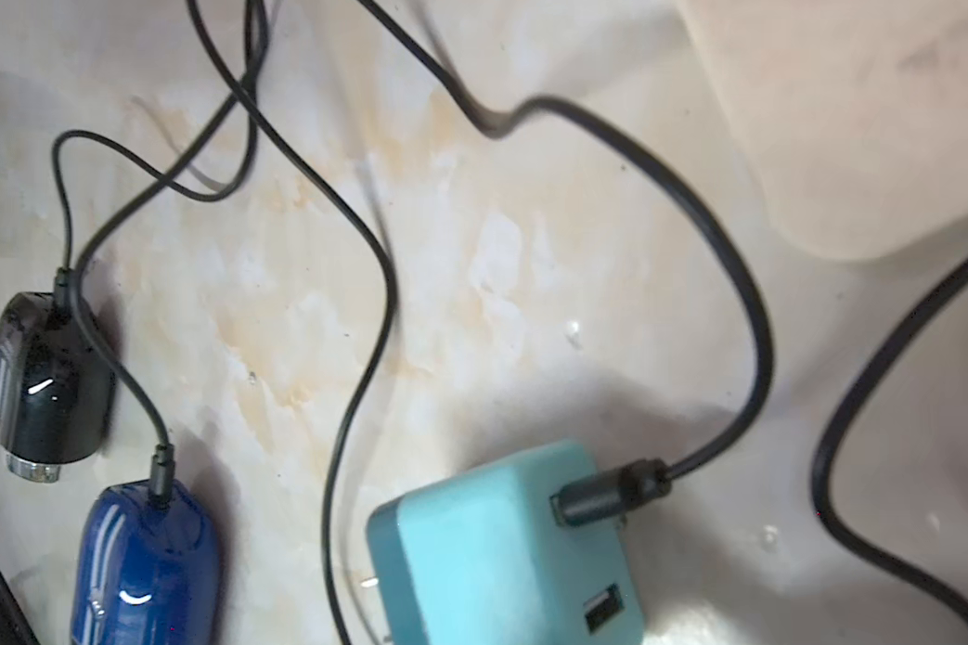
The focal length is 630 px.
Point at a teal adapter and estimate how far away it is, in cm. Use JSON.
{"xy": [511, 600], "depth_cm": 10.9}
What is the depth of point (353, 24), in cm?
16.3
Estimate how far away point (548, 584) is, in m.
0.106
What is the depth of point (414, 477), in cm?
16.1
